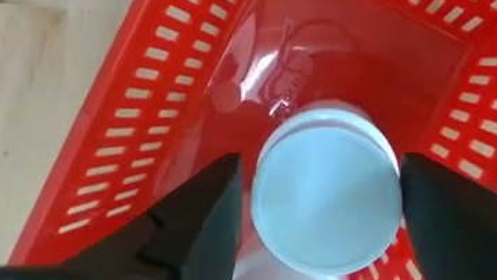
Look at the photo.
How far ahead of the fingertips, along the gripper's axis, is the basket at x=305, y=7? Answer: The along-axis distance from the fingertips to the basket at x=305, y=7 works out to 8.0 cm.
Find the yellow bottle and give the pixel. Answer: I'd need a view that shows the yellow bottle, and this one doesn't.
